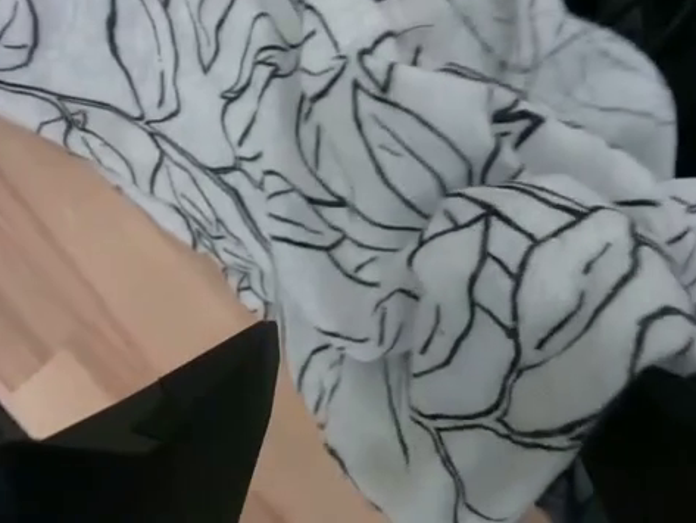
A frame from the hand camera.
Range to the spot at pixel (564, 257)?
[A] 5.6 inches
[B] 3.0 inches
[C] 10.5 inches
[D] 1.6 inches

B

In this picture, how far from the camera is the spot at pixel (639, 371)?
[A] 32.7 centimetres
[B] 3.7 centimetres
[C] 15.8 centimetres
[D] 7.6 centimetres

D

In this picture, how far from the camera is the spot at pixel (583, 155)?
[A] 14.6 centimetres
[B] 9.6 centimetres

B

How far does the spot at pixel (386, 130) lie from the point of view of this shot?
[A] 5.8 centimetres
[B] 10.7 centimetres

B

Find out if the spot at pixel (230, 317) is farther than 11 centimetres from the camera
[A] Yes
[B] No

A

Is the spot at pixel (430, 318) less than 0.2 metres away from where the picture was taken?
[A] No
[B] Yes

B

